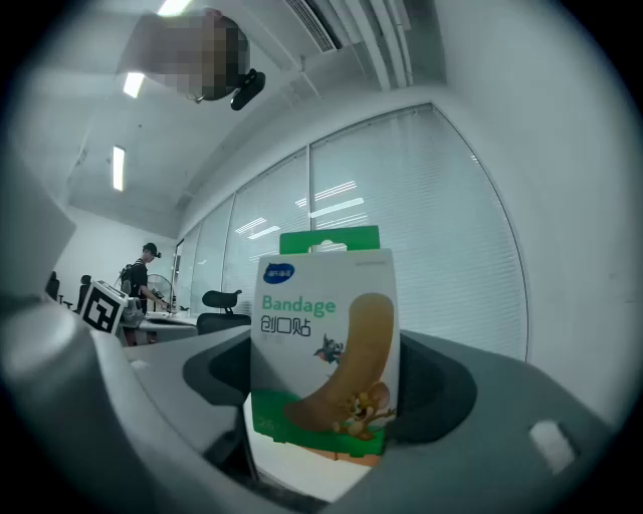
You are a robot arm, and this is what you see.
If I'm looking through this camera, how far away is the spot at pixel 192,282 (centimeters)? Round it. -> Around 179 centimeters.
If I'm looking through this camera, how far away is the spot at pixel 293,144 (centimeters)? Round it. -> Around 123 centimeters.
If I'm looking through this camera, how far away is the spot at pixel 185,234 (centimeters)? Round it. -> Around 242 centimeters.
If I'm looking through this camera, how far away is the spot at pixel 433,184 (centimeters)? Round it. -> Around 61 centimeters.
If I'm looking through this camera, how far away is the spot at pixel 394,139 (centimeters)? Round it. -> Around 77 centimeters.
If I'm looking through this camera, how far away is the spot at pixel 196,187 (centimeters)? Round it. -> Around 248 centimeters.
